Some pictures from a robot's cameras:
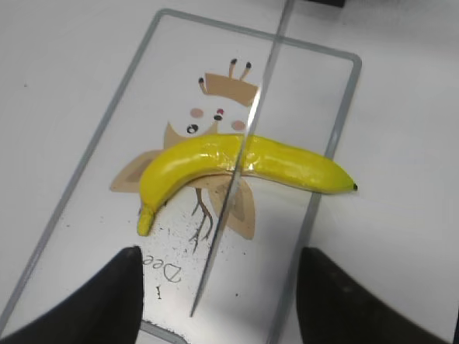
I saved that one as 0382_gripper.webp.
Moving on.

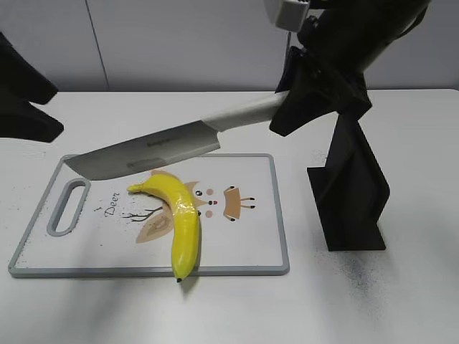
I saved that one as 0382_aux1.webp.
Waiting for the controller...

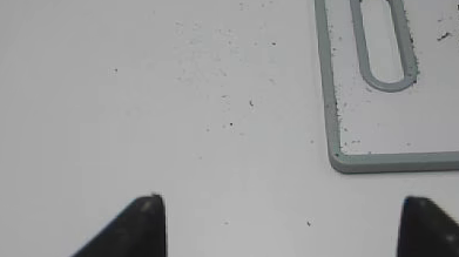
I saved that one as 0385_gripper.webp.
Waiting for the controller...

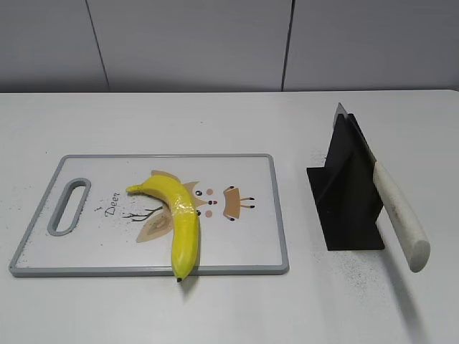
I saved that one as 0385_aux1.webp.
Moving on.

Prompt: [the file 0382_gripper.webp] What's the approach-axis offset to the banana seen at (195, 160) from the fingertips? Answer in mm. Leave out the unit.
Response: 201

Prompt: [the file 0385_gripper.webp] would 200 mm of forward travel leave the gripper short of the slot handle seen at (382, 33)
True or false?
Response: True.

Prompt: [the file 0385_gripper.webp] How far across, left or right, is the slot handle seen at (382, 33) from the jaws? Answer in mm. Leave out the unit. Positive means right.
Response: 80

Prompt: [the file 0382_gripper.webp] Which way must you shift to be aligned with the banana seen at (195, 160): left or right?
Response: left

